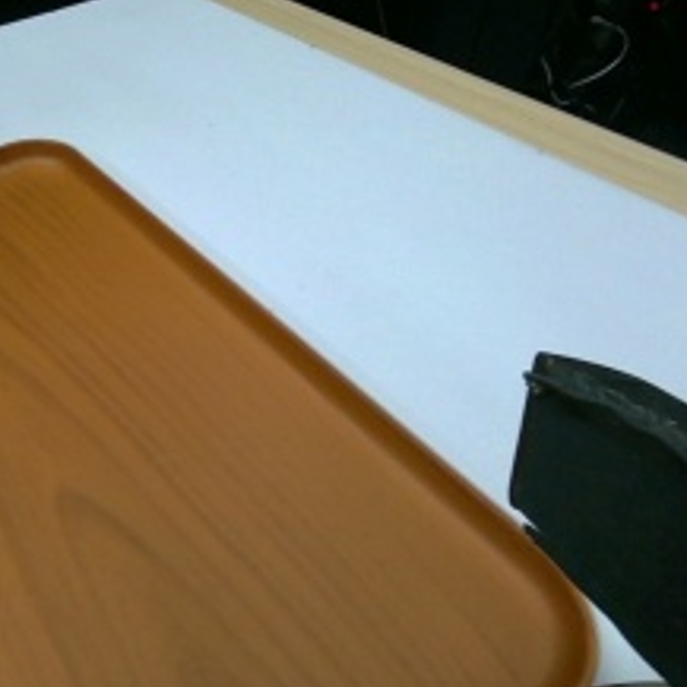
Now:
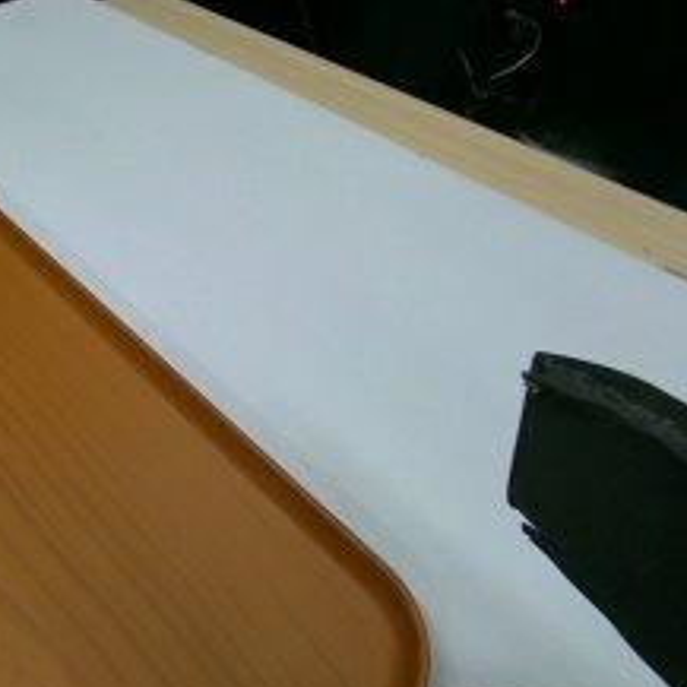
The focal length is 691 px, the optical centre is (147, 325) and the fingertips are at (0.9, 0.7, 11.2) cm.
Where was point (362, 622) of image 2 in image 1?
[517, 599]
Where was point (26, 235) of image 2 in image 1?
[152, 214]
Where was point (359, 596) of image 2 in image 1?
[511, 574]
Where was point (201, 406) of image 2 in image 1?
[337, 382]
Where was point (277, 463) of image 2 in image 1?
[418, 439]
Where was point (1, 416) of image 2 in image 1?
[136, 384]
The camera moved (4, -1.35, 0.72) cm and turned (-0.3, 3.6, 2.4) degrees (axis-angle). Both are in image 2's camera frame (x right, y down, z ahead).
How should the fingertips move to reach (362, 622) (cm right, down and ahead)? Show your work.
Same point in image 1: (517, 599)
Lens distortion: small
With the camera's turn undone = (517, 599) rotated by (0.3, -3.6, -2.4) degrees = (473, 572)
Parallax in x = 473 - 362 = 111 px
Pixels from centre = 473 - 147 = 326 px
Depth = (focal length · move right - pixels from centre · move ahead) / parallax = (691 · 4 - 326 · 0.72) / 111 = (2764 - 234.72) / 111 = 2529.28 / 111 = 22.8 cm
Right of the camera = (x - centre x) · depth / focal length = (362 - 147) · 22.8 / 691 = 7.1 cm
Down from the camera = (y - centre y) · depth / focal length = (622 - 325) · 22.8 / 691 = 9.8 cm
Offset = (right, down, depth) - fingertips = (7.1, 9.8, 22.8) - (0.9, 0.7, 11.2) = (6.2, 9.1, 11.6) cm
Would closing now pinch that exact spot? no
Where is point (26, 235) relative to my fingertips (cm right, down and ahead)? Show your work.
Same point in image 1: (152, 214)
Lens distortion: small
With the camera's turn undone = (152, 214) rotated by (0.3, -3.6, -2.4) degrees = (104, 211)
Parallax in x = 104 - 26 = 78 px
Pixels from centre = 104 - 147 = -43 px
Depth = (focal length · move right - pixels from centre · move ahead) / parallax = (691 · 4 - (-43) · 0.72) / 78 = (2764 - (-30.96)) / 78 = 2794.96 / 78 = 35.8 cm
Right of the camera = (x - centre x) · depth / focal length = (26 - 147) · 35.8 / 691 = -6.3 cm
Down from the camera = (y - centre y) · depth / focal length = (235 - 325) · 35.8 / 691 = -4.7 cm
Offset = (right, down, depth) - fingertips = (-6.3, -4.7, 35.8) - (0.9, 0.7, 11.2) = (-7.2, -5.4, 24.6) cm
Would closing now pinch that exact spot? no
